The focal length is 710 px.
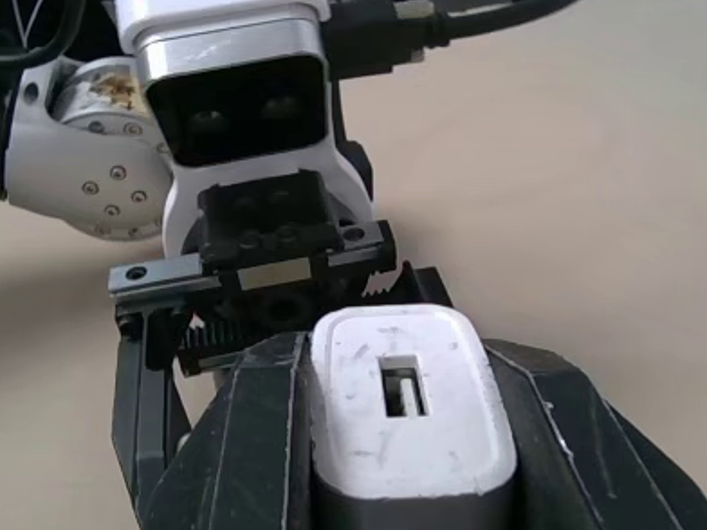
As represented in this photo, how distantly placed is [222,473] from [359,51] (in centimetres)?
14.2

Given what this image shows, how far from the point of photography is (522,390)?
7.6 centimetres

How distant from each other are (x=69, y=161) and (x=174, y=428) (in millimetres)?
129

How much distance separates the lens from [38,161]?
0.254 metres

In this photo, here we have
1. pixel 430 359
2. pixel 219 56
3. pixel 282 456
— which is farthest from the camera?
pixel 219 56

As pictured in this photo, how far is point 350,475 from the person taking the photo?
73mm

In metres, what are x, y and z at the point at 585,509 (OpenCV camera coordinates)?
(0.020, 0.021, 0.061)

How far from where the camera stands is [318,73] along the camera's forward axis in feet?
0.546

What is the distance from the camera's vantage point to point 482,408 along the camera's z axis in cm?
7.9

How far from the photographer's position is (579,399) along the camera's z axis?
71 mm

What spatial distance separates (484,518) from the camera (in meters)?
0.072

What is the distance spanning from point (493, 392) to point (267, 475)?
0.031 meters

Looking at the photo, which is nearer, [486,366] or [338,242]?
[486,366]

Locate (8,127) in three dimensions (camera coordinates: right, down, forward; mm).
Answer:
(-122, -49, 250)

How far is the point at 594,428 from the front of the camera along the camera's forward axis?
6.8 cm

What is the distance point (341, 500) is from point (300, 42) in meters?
0.116

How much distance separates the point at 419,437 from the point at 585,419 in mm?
17

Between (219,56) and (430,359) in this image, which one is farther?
(219,56)

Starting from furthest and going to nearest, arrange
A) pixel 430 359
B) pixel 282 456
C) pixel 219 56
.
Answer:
pixel 219 56
pixel 430 359
pixel 282 456

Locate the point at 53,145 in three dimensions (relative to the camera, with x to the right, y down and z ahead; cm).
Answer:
(-10.7, -4.3, 25.2)

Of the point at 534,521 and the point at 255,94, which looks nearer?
the point at 534,521

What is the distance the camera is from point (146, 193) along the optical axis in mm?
266
